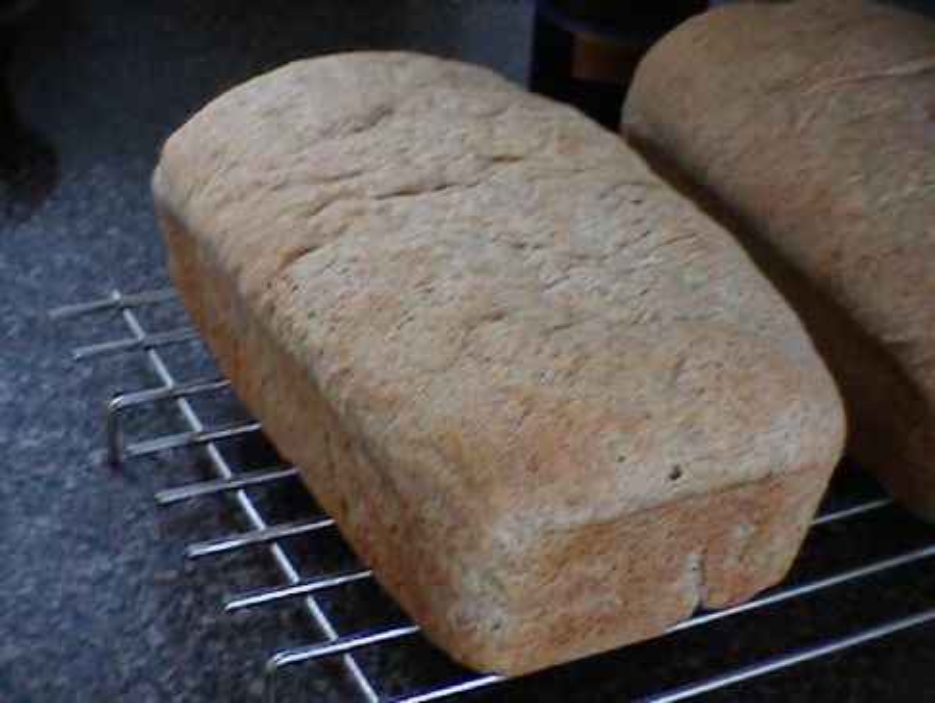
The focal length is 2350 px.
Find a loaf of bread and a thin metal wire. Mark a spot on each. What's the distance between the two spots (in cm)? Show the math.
Loaf of bread: pixel (495, 353), depth ≈ 62.4 cm
Thin metal wire: pixel (256, 536), depth ≈ 68.5 cm
Gap across the image ≈ 8.7 cm
Depth gap = 68.5 - 62.4 = 6.1 cm
Straight-line distance = √(gap across the image² + depth gap²) = √(8.7² + 6.1²) = 10.6 cm
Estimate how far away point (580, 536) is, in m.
0.607
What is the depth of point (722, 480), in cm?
61.8
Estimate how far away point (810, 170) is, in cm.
73.8
